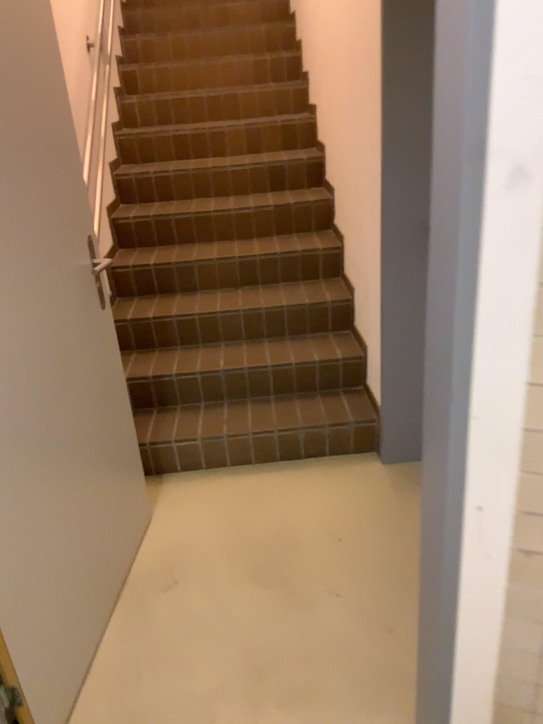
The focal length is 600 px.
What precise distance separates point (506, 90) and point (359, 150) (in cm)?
164

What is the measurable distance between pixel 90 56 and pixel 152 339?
153 cm

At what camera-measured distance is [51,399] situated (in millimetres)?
1463

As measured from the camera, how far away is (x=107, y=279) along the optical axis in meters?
2.98

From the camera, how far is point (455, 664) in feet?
3.57

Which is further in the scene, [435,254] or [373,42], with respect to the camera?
[373,42]

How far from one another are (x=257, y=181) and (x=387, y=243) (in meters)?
1.30

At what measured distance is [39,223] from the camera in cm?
146

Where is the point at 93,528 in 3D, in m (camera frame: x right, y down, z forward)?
(-0.50, 0.50, 1.70)

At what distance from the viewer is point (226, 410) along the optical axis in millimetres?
2566

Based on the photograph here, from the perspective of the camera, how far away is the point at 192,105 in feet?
12.1

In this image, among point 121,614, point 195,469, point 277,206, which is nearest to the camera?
point 121,614

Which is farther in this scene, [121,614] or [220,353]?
[220,353]

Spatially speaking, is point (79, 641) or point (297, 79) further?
point (297, 79)

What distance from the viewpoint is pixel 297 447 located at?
2465mm

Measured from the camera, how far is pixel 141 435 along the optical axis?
2494 mm

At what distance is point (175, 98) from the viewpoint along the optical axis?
3.70m

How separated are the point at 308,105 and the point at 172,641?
10.1 ft

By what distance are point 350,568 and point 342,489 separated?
0.42 metres

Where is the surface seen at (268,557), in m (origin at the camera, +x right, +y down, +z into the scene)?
(-0.01, 0.68, 2.01)

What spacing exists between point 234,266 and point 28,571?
6.37 feet

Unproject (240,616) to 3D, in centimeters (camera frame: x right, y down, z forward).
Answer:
(-9, 79, 179)

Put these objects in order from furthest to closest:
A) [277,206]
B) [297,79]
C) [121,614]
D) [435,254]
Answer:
[297,79]
[277,206]
[121,614]
[435,254]
